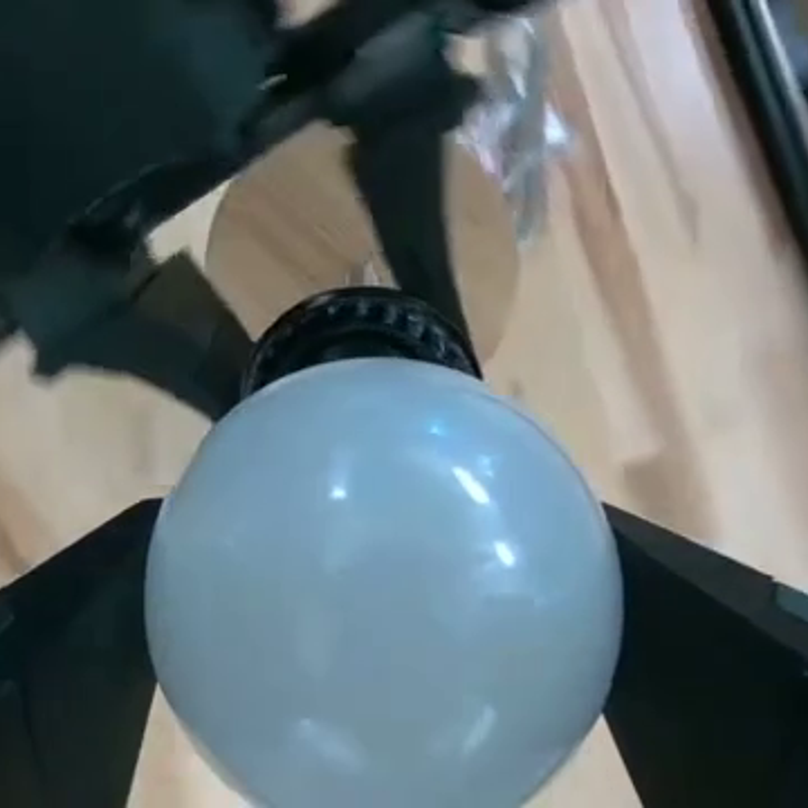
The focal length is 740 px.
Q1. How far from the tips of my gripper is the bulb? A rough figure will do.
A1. Approx. 30 mm

